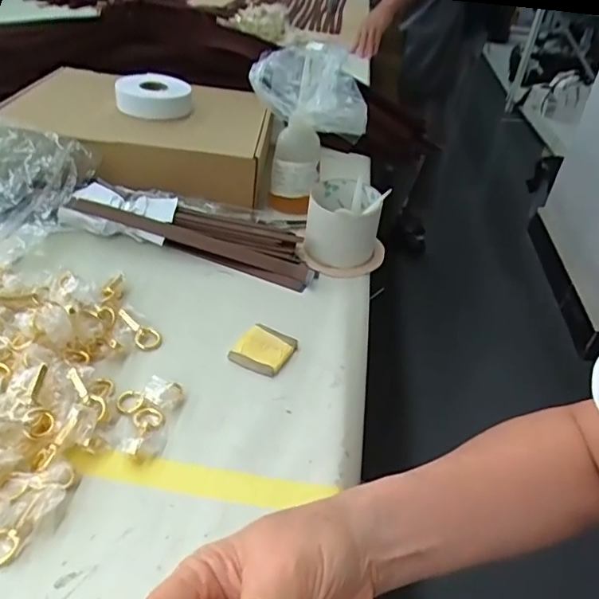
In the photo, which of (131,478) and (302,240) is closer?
(131,478)

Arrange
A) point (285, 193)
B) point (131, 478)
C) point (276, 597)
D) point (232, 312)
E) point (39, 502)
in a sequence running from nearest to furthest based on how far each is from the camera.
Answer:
point (276, 597)
point (39, 502)
point (131, 478)
point (232, 312)
point (285, 193)

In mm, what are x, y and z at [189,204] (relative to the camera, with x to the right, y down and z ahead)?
(-126, -109, 630)

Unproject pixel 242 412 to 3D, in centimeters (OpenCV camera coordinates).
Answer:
(-4.6, 9.0, 44.1)

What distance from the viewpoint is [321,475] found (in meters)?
0.395

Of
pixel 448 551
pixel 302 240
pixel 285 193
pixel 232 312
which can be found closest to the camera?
pixel 448 551

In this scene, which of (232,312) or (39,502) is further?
(232,312)

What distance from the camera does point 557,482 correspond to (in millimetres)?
341

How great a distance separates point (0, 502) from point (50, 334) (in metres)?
0.136

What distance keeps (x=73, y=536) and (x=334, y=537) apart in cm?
18.8

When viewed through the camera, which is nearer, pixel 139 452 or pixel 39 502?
pixel 39 502

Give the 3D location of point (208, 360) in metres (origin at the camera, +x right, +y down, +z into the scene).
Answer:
(-0.081, 0.054, 0.486)

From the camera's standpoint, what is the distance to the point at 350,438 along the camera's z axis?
42.7 cm

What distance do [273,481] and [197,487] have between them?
5.3cm

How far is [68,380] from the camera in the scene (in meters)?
0.413

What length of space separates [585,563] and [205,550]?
1.354ft

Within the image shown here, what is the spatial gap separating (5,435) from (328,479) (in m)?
0.223

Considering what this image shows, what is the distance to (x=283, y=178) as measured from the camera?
0.670 metres

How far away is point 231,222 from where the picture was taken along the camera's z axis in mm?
621

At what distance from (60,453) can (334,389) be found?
0.216 metres

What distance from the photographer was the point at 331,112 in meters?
0.613

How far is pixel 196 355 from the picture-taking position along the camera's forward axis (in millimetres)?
489

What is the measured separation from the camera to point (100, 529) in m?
0.354
